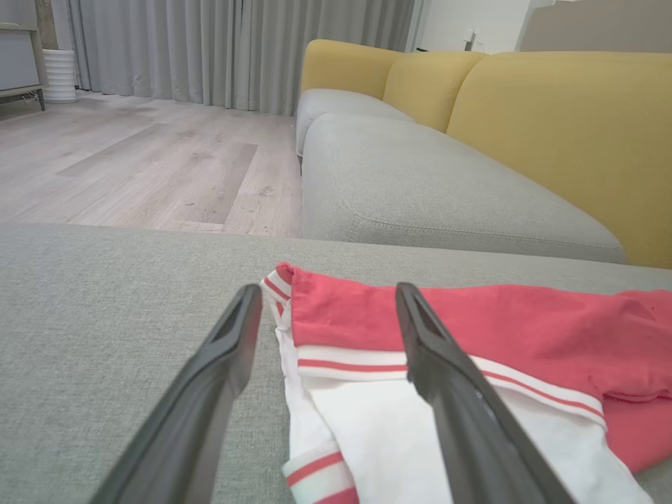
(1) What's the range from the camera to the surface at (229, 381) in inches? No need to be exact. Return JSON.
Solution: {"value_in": 3}
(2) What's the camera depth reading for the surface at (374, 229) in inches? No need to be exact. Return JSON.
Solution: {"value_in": 21}
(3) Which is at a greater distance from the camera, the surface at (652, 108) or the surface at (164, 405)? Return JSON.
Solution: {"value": "surface at (652, 108)"}
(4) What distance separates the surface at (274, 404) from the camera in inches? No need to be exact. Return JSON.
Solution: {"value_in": 7}
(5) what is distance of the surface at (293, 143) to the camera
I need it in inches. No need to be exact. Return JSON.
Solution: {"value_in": 94}
